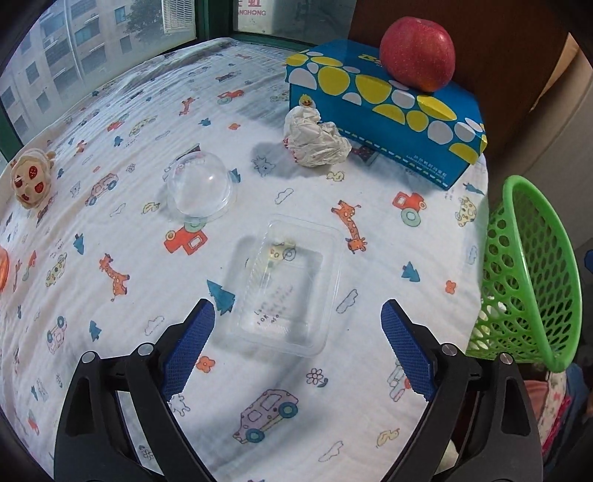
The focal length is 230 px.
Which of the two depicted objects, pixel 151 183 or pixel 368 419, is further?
pixel 151 183

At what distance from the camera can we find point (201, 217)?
0.615ft

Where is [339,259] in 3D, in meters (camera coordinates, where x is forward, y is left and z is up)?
(0.179, -0.033, -0.016)

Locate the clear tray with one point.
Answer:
(287, 284)

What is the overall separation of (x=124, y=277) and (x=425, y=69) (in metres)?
0.324

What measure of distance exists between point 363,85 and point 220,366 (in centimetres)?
26.7

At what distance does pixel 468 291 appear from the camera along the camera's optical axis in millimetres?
164

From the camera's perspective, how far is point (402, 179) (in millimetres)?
222

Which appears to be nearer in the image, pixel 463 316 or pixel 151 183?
pixel 463 316

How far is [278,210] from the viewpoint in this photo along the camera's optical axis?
19.6 cm

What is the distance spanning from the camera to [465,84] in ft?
0.678

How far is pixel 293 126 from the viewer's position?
178 mm

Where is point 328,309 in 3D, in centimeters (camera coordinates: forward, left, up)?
(16.0, -2.2, -5.1)

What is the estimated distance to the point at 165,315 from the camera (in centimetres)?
14.7

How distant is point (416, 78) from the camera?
15.2 cm

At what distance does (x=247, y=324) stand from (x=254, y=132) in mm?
207

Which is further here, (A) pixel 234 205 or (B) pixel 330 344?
(A) pixel 234 205

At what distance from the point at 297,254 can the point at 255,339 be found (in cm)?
7.2
